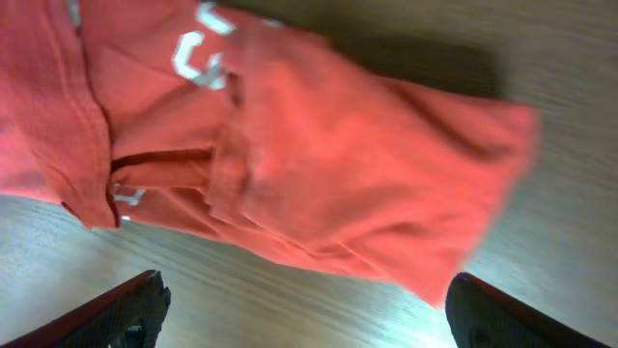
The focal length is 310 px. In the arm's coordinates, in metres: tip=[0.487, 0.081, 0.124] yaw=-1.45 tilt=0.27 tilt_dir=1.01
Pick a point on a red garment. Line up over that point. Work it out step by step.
Red garment: at (321, 163)
Spot straight below the gripper: (338, 199)
Offset right in the image ≈ -0.010 m
Offset up in the image ≈ 0.018 m
Image right, in the arm's axes = (cos(yaw), sin(yaw)) = (cos(-1.45), sin(-1.45)) = (0.121, -0.993)
Image up, in the arm's axes = (-sin(yaw), cos(yaw)) = (0.993, 0.121)
Move = offset right * image right + offset up * image up = -0.010 * (0.121, -0.993) + 0.018 * (0.993, 0.121) = (0.017, 0.012) m
Goal = tip + move = (0.487, 0.081) + (0.017, 0.012) = (0.504, 0.093) m
Length of the move = sqrt(0.017^2 + 0.012^2) = 0.021 m
Lined up before the move (within 0.02 m)? 0.021 >= 0.02, so no
